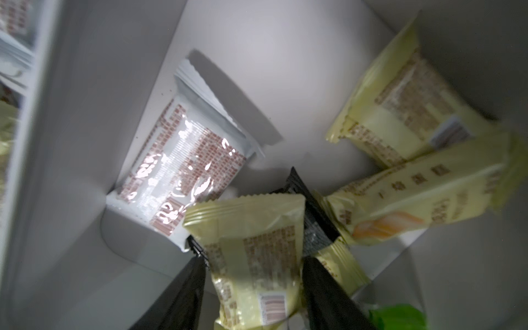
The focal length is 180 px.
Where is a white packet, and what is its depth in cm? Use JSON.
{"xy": [195, 153], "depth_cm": 8.4}
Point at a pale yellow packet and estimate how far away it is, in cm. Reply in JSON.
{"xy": [242, 248], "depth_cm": 7.8}
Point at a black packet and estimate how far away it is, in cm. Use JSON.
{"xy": [321, 234], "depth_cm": 9.7}
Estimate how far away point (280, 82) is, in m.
0.09
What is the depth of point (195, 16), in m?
0.08
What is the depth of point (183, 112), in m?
0.08
